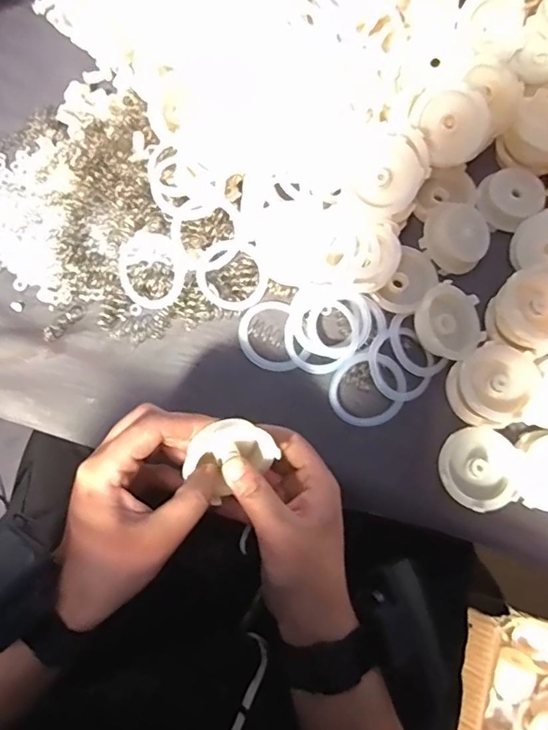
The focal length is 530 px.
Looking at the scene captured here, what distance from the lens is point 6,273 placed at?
0.409 metres

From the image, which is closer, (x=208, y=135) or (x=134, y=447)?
(x=134, y=447)

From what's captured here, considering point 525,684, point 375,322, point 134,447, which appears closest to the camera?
point 134,447

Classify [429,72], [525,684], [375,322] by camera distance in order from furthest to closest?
[525,684] > [429,72] > [375,322]

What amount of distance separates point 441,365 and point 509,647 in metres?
0.564

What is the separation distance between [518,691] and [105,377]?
696 mm

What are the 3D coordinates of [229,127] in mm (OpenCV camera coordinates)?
(-35, -184, 414)

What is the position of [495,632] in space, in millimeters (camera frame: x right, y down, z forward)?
(259, 313, 623)

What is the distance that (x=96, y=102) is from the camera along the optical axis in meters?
0.448

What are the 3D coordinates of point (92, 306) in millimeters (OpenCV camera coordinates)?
(-135, -44, 400)

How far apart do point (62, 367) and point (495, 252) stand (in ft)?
1.130

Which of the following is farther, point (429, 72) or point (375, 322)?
point (429, 72)

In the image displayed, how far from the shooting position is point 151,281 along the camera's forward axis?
40.0cm

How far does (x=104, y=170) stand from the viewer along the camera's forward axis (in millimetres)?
410

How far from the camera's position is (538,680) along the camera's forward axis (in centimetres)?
70.3

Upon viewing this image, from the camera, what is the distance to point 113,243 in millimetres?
406

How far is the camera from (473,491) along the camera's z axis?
0.367 m

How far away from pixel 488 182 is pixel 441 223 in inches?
2.70

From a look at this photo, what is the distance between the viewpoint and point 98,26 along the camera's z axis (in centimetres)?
42.6

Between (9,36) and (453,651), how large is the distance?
2.283 feet

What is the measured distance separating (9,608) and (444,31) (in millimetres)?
504

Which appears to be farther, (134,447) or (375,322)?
(375,322)

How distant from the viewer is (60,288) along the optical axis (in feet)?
1.318
